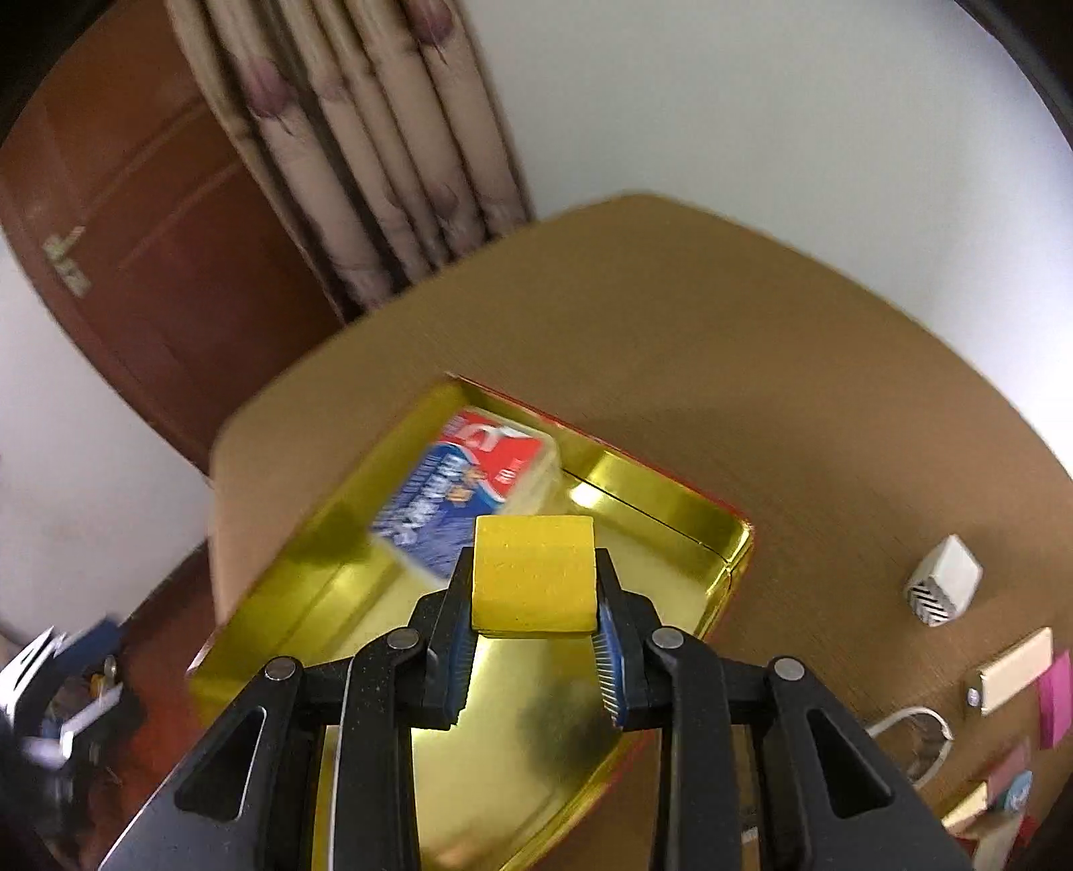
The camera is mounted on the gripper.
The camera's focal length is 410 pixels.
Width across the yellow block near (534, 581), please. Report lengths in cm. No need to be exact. approximately 3 cm
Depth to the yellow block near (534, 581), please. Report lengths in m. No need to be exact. approximately 0.10 m
